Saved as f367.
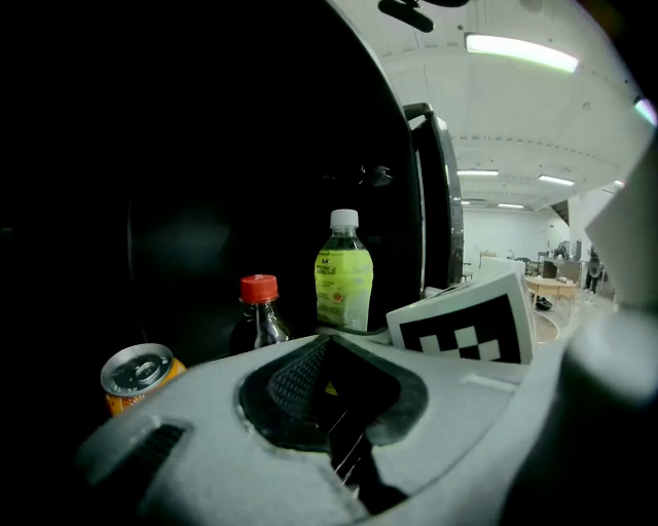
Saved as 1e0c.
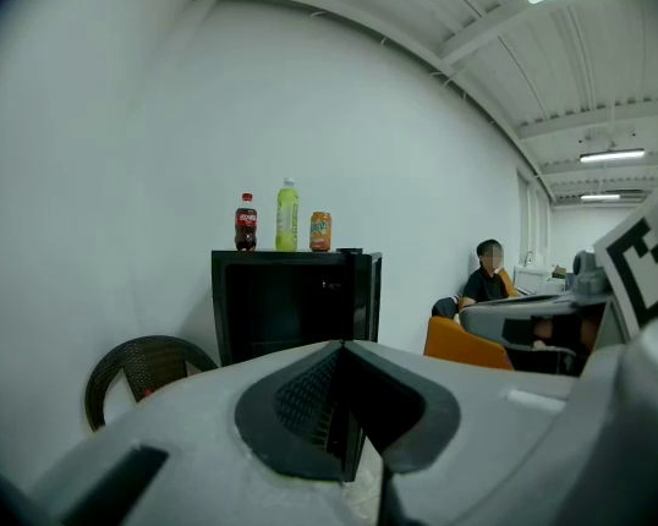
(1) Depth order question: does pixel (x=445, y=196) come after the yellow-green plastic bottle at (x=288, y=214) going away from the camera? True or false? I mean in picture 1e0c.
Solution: True.
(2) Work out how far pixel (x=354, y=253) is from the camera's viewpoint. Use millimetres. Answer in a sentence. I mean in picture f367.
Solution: Along the camera's viewing axis, pixel (x=354, y=253) is 136 mm out.
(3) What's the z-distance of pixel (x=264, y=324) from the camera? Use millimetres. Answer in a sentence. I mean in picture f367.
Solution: Seen from the camera, pixel (x=264, y=324) lies at a depth of 110 mm.
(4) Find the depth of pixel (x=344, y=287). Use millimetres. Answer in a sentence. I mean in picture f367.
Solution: From the look of it, pixel (x=344, y=287) is 135 mm from the camera.
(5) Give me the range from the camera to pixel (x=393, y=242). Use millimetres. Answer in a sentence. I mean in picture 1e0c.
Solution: Pixel (x=393, y=242) appears at a camera distance of 1071 mm.
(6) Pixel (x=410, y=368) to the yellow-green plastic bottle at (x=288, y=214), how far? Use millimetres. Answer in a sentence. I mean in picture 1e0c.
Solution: Between pixel (x=410, y=368) and the yellow-green plastic bottle at (x=288, y=214), the distance is 490 mm.
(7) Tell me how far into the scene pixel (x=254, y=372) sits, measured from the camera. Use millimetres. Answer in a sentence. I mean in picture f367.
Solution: Pixel (x=254, y=372) sits 59 mm from the camera.
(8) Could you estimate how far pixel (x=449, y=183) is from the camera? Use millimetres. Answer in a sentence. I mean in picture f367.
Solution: Pixel (x=449, y=183) sits 158 mm from the camera.
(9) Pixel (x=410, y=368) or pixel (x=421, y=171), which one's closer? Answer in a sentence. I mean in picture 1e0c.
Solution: Pixel (x=421, y=171) and pixel (x=410, y=368) differ in depth, and the closer of them is pixel (x=410, y=368).
